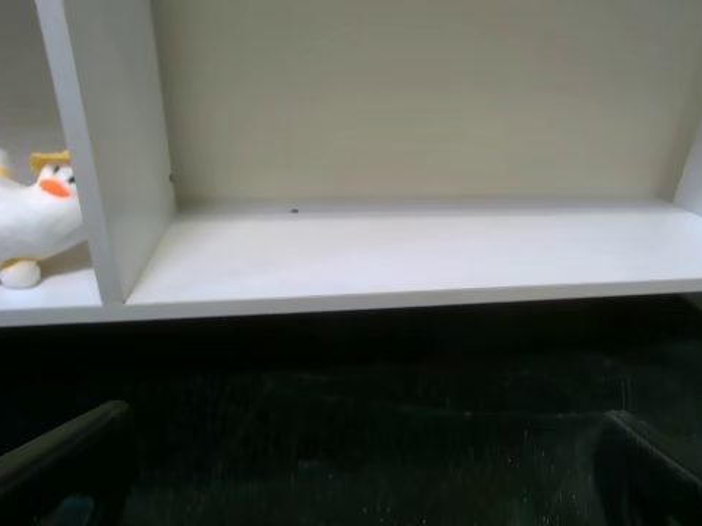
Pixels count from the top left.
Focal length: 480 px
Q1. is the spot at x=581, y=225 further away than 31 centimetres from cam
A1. Yes.

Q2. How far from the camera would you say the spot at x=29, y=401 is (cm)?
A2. 34.8 centimetres.

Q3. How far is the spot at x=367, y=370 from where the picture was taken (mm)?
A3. 384 millimetres.

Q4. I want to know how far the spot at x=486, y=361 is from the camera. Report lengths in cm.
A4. 39.5 centimetres.

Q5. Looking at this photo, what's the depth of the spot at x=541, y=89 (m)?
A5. 0.471 metres.

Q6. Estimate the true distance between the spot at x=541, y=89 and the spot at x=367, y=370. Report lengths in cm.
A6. 32.5 centimetres.

